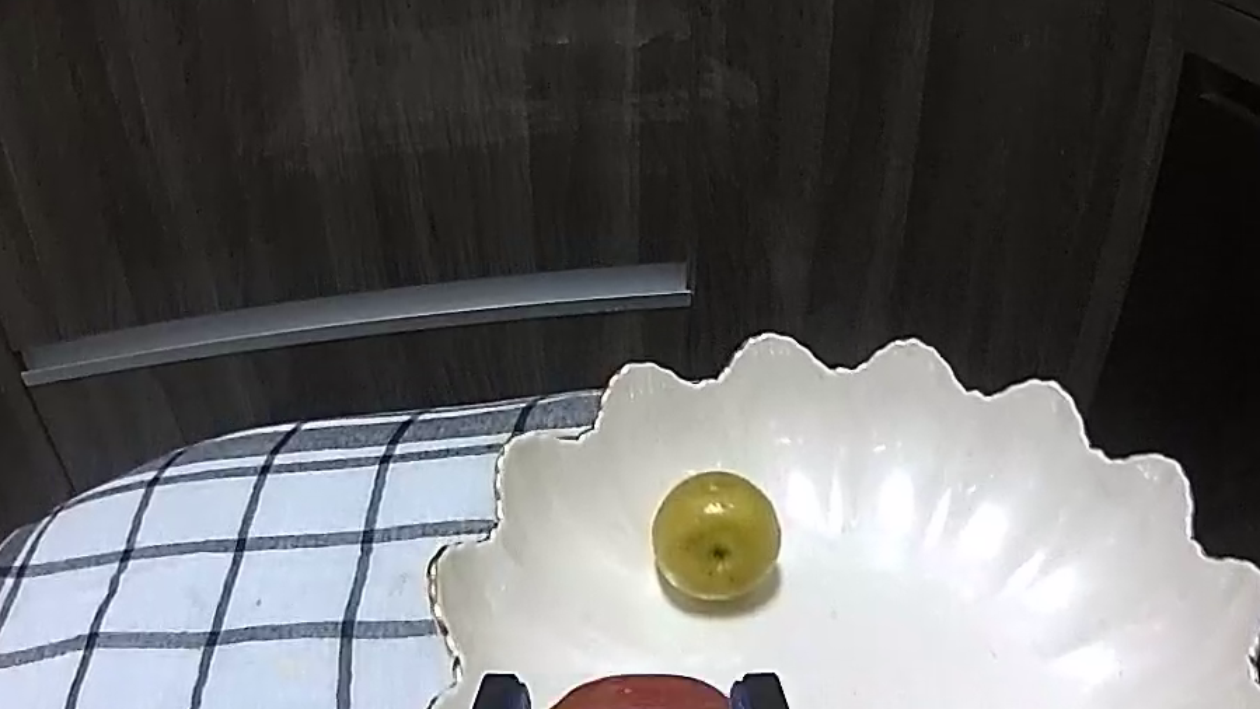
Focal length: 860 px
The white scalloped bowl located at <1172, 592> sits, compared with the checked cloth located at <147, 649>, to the right in the photo.
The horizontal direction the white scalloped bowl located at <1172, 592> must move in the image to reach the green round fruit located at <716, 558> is left.
